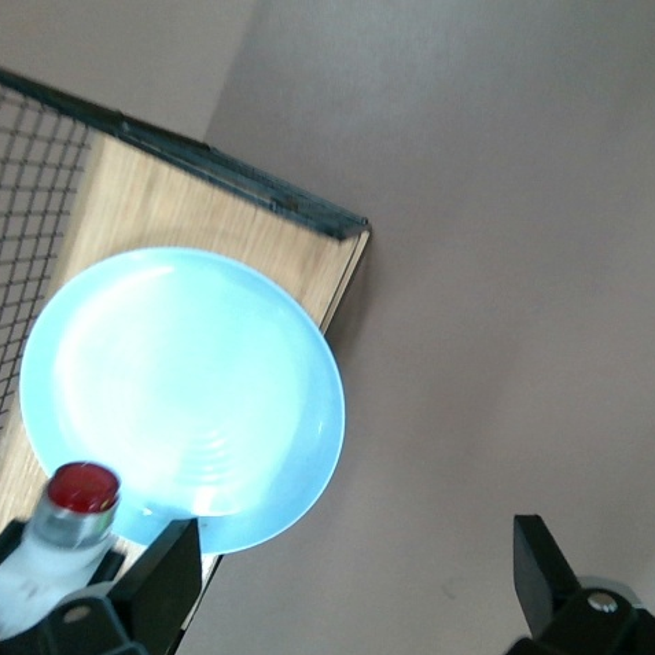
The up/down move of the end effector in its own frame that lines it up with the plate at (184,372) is 20 millimetres up.
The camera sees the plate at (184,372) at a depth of 304 millimetres.
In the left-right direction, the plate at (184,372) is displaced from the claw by 107 millimetres to the left.
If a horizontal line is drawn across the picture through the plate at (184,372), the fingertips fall below it.
